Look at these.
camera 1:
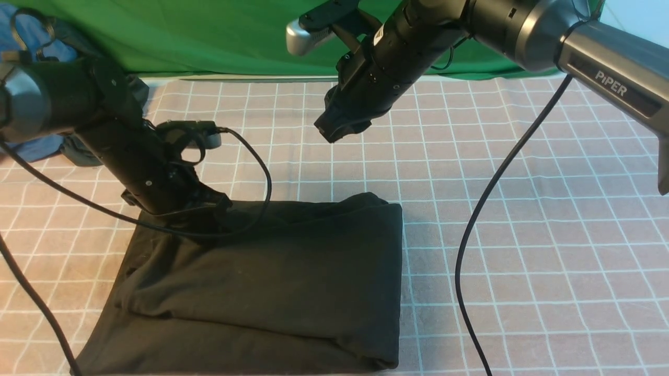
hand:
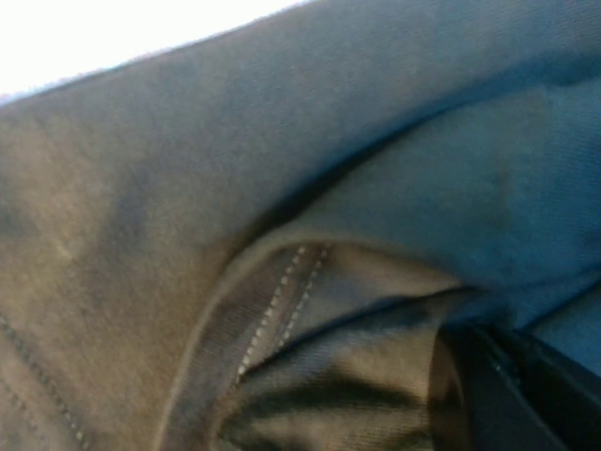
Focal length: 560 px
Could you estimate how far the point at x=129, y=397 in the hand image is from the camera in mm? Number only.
114
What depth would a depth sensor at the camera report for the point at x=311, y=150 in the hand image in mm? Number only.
109
